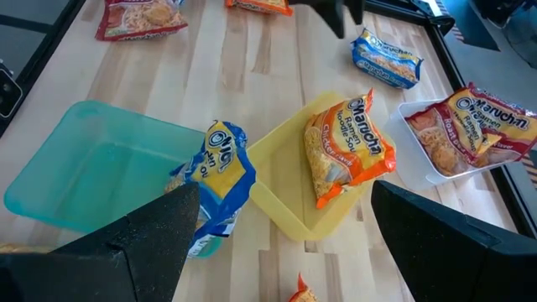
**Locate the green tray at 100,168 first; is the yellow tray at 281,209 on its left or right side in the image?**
right

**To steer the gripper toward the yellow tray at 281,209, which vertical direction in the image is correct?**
down

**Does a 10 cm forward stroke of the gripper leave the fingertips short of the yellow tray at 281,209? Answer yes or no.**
yes

